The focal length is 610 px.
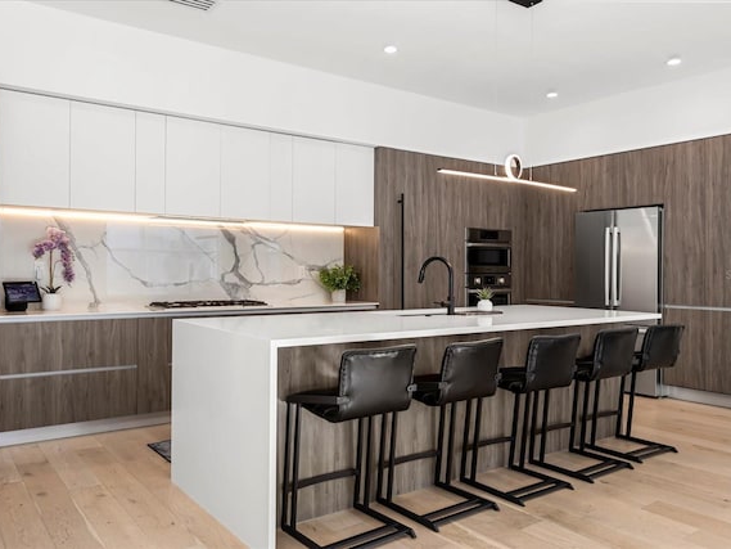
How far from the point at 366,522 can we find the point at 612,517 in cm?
119

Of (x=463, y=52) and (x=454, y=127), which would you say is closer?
(x=463, y=52)

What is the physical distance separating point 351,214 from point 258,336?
3.26m

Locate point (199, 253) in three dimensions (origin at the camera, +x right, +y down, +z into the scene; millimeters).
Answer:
(-1449, -180, 5284)

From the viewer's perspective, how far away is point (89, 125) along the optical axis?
4318 mm

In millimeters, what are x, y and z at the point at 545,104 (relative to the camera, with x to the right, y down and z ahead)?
(1916, -1808, 6455)

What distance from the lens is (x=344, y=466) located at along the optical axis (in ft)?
10.0

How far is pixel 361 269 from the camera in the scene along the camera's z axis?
597 centimetres

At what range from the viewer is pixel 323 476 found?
2949mm

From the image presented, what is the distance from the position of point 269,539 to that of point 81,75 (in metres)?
3.41

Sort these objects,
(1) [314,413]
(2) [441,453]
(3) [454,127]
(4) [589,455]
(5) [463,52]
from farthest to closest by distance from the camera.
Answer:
(3) [454,127], (5) [463,52], (4) [589,455], (2) [441,453], (1) [314,413]

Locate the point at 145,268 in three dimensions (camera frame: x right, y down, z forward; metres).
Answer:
(-1.83, -0.05, 5.03)

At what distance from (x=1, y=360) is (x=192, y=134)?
83.4 inches

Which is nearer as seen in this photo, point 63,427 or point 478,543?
point 478,543

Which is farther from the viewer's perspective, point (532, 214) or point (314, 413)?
point (532, 214)

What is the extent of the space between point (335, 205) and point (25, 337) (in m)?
2.74

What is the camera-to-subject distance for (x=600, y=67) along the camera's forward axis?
5.28 m

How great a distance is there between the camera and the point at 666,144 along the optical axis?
5665 millimetres

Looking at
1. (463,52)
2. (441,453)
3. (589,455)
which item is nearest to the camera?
(441,453)

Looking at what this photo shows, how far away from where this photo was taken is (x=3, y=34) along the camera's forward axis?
3.94m

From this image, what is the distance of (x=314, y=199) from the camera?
17.9 ft

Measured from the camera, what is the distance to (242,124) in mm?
4962

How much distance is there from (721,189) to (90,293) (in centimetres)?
535
